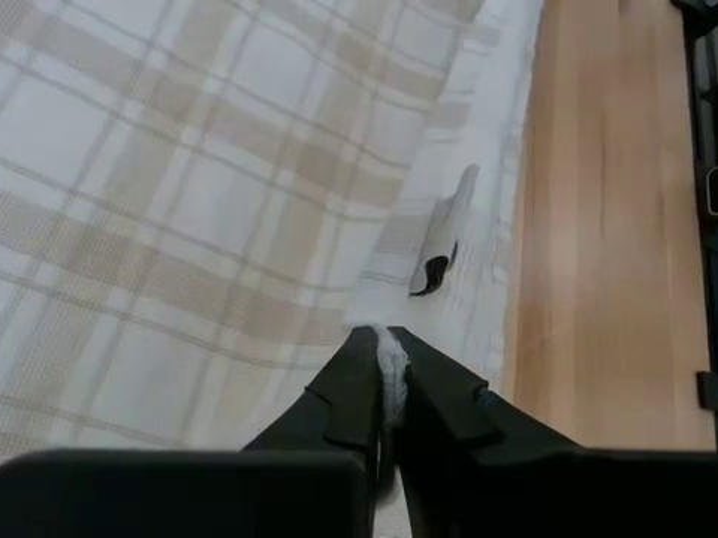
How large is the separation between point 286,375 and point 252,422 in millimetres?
24

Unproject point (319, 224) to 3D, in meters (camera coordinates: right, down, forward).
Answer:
(-0.020, -0.022, 0.238)

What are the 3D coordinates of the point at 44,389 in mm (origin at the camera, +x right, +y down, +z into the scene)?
(-115, 44, 169)

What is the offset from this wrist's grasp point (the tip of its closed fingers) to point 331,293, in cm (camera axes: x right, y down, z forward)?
(-1.8, -0.8, 12.3)

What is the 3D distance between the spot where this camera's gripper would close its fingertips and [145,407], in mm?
120

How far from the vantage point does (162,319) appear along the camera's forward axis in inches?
7.64

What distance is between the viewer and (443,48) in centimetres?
31.0

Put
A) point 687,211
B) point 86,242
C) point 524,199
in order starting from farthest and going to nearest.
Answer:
point 687,211 > point 524,199 > point 86,242

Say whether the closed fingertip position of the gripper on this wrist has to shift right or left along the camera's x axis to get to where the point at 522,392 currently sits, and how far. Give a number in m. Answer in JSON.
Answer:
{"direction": "right", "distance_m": 0.086}

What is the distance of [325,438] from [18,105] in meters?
0.203

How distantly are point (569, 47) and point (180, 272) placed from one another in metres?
0.342

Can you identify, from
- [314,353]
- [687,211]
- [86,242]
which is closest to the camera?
[86,242]

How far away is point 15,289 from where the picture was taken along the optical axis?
0.172 m

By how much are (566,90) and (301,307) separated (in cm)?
27.1

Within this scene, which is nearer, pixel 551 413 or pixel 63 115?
pixel 63 115

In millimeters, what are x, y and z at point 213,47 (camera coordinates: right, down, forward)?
(-72, -109, 234)

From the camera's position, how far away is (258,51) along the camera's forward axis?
24.5cm

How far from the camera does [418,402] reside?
0.080m

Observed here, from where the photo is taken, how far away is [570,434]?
0.284m

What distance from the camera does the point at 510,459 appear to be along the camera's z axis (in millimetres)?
54

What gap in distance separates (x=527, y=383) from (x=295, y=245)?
6.07 inches

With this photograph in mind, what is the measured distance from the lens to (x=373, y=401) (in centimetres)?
7.3

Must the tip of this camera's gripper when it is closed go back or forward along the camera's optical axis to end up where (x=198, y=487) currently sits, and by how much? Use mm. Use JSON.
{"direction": "back", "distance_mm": 75}

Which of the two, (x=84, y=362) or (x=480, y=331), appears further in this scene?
(x=480, y=331)

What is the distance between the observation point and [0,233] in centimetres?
17.4

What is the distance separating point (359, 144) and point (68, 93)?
0.139 metres
